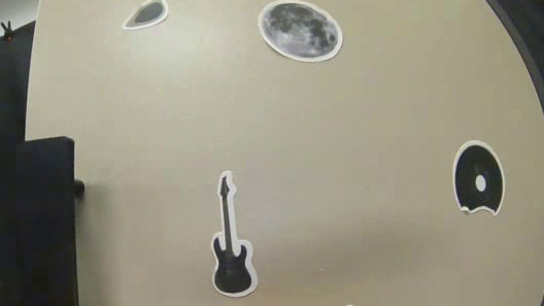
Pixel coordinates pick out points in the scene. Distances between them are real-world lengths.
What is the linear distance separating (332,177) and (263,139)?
0.119 feet

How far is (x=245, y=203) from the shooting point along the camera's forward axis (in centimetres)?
14.4

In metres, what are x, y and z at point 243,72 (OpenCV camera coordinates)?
(-0.011, -0.044, 0.158)

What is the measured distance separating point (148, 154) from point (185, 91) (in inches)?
1.58

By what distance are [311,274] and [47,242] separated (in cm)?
11.7

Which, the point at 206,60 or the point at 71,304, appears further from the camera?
the point at 206,60

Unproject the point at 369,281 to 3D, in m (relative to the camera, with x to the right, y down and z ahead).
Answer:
(0.049, 0.061, 0.137)

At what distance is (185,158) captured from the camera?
0.15 meters

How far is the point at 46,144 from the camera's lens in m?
0.12

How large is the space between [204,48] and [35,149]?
101 millimetres

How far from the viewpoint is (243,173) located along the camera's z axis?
5.81 inches

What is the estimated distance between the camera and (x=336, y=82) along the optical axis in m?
0.16

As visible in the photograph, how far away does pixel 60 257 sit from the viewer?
0.11 m

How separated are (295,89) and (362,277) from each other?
0.10 m

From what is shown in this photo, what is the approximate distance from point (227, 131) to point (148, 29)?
0.269 ft

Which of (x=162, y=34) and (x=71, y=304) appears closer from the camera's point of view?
(x=71, y=304)

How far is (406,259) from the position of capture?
0.455ft

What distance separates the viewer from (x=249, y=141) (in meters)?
0.15

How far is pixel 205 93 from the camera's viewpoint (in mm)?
157

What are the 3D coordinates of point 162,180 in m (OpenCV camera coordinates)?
(-0.051, 0.015, 0.147)
